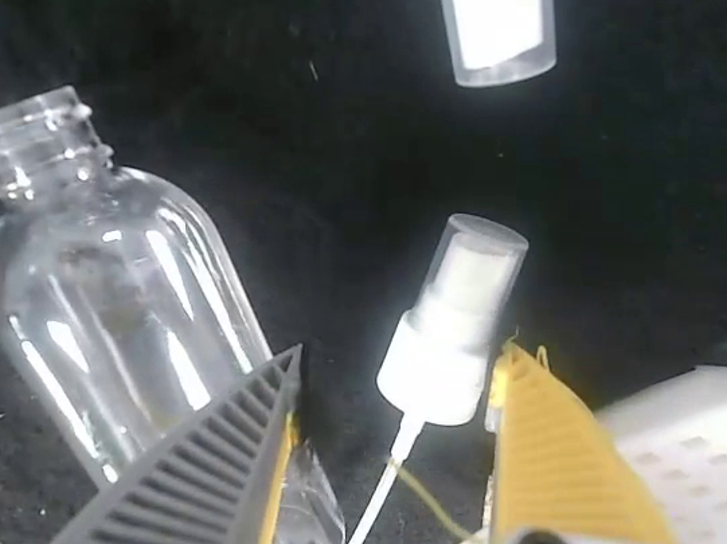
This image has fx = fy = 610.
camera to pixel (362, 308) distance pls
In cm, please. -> 15.0 cm
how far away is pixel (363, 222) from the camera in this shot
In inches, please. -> 5.6 in
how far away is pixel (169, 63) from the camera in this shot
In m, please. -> 0.131 m
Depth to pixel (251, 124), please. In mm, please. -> 135 mm
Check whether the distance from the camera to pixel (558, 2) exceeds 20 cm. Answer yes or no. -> No
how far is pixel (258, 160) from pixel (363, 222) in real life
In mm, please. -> 27 mm
